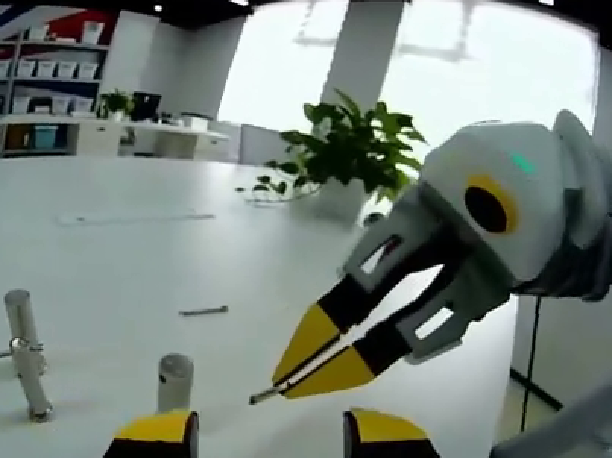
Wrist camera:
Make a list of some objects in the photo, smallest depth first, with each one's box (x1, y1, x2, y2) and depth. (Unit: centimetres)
- silver metal cylinder: [11, 338, 53, 422]; 13.9 cm
- silver metal cylinder: [158, 353, 194, 413]; 16.1 cm
- silver metal cylinder: [3, 290, 47, 373]; 16.8 cm
- green potted plant: [252, 91, 425, 221]; 79.0 cm
- green potted plant: [97, 89, 134, 121]; 270.3 cm
- white storage bin: [56, 61, 77, 79]; 334.6 cm
- white storage bin: [82, 21, 105, 45]; 336.2 cm
- white storage bin: [52, 96, 71, 115]; 359.1 cm
- white storage bin: [77, 62, 99, 80]; 362.1 cm

